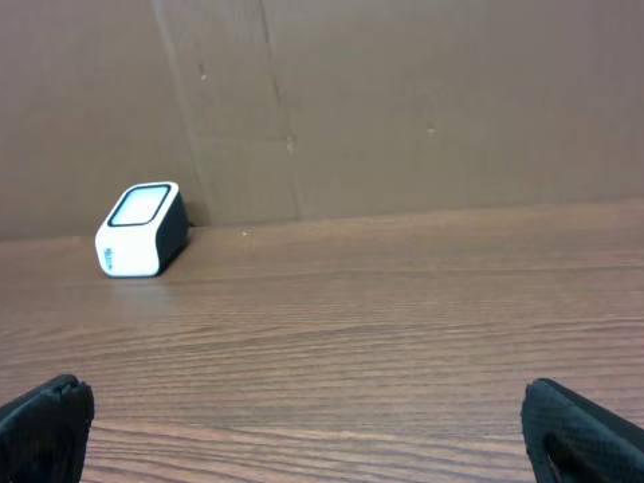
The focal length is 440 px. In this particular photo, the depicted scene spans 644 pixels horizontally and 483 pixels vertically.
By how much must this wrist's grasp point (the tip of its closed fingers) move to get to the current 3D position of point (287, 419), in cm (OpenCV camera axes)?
(-2.4, 9.8, 22.8)

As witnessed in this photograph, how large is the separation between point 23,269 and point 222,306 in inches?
15.25

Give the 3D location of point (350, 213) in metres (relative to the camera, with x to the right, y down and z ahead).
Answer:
(0.042, -0.041, 0.643)

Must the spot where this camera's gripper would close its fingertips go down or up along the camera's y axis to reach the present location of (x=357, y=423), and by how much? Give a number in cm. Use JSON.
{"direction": "down", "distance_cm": 9.5}

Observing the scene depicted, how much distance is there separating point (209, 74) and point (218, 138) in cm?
8.8

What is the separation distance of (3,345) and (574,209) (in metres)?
0.694

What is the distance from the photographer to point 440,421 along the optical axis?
0.990 feet

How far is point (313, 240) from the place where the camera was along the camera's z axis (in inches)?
23.13

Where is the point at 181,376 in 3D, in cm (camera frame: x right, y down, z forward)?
(-12.3, 11.9, 38.1)

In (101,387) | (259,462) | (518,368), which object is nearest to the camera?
(259,462)

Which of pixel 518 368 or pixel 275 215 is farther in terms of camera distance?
pixel 275 215

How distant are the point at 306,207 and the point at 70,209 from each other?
1.376ft

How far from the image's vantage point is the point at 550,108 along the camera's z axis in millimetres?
533

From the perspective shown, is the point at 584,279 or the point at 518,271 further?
the point at 518,271

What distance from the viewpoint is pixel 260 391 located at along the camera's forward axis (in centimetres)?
35.2

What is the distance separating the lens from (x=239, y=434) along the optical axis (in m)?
0.316

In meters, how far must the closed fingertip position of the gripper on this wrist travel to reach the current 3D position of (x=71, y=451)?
0.050

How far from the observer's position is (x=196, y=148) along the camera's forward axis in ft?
2.099

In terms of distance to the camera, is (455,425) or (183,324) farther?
(183,324)

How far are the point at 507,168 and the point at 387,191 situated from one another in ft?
0.528

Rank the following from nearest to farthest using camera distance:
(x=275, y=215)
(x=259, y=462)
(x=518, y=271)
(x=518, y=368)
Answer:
(x=259, y=462)
(x=518, y=368)
(x=518, y=271)
(x=275, y=215)

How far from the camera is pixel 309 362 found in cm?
37.3

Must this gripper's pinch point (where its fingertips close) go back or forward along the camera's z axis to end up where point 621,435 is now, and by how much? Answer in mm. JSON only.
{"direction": "back", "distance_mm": 27}

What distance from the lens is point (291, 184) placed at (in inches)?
25.12

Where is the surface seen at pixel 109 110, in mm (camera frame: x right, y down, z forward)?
(-317, -195, 639)

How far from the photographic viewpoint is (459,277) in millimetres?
457
